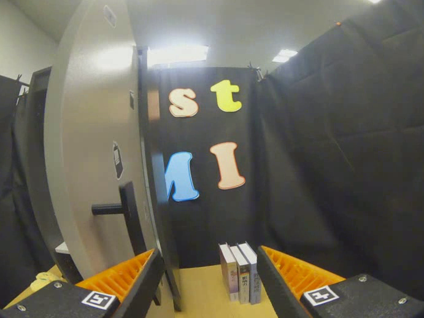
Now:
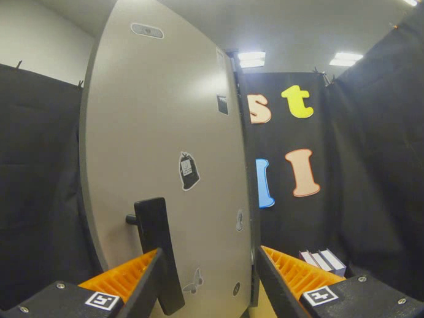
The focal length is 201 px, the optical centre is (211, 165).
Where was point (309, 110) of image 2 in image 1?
[237, 105]
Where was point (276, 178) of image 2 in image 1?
[200, 170]
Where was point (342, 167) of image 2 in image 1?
[268, 160]
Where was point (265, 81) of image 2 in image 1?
[196, 75]
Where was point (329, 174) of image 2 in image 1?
[254, 167]
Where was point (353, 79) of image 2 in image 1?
[284, 75]
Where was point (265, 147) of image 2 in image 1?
[190, 140]
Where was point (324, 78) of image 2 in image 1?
[257, 74]
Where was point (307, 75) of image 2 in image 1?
[240, 70]
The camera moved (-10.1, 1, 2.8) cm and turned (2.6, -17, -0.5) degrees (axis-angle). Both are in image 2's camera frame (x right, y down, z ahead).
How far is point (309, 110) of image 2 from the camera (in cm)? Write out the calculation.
Match in image 1: (237, 105)
Lens distortion: too large to triangulate
Depth by eye ≈ 123.3 cm
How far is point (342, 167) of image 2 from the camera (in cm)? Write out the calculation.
Match in image 1: (268, 160)
Lens distortion: too large to triangulate
Depth by eye ≈ 105.1 cm
